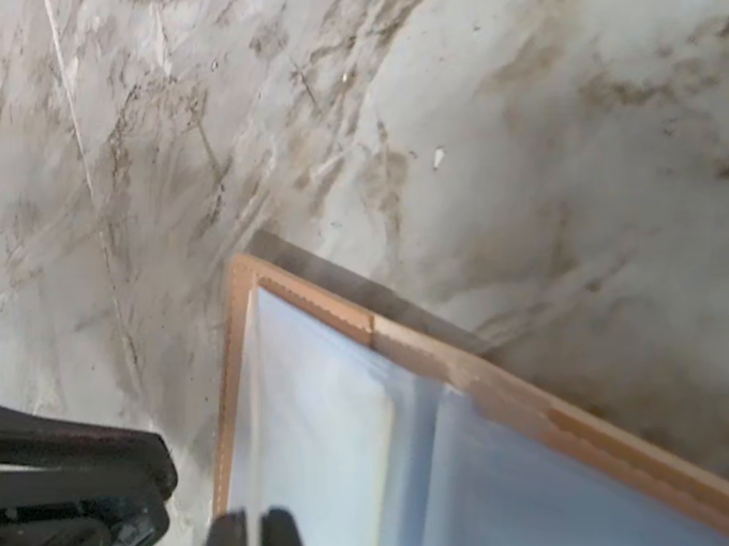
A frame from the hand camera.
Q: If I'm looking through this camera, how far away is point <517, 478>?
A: It's about 5.1 inches away.
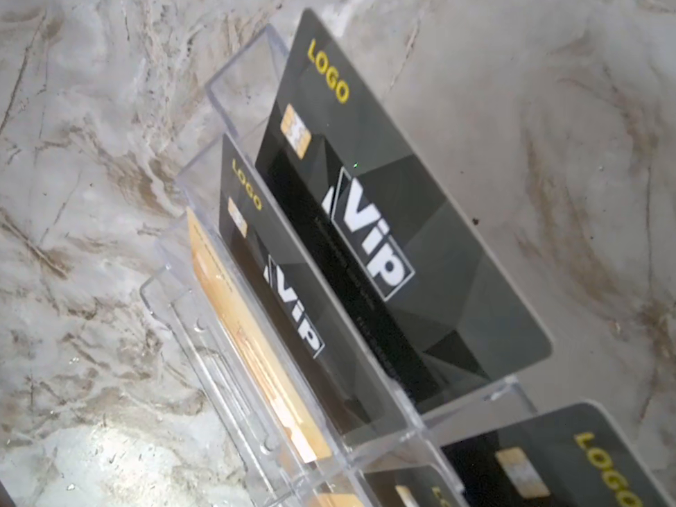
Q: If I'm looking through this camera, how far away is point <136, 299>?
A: It's about 8.8 inches away.
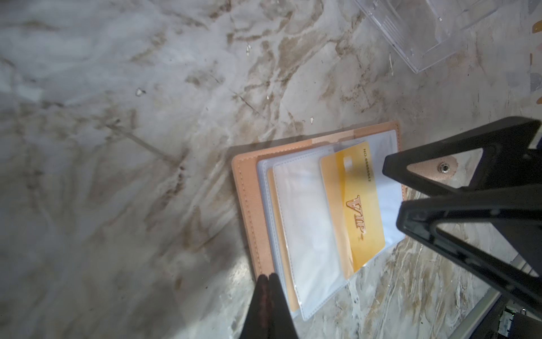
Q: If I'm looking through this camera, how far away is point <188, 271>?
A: It's about 3.9 inches away.
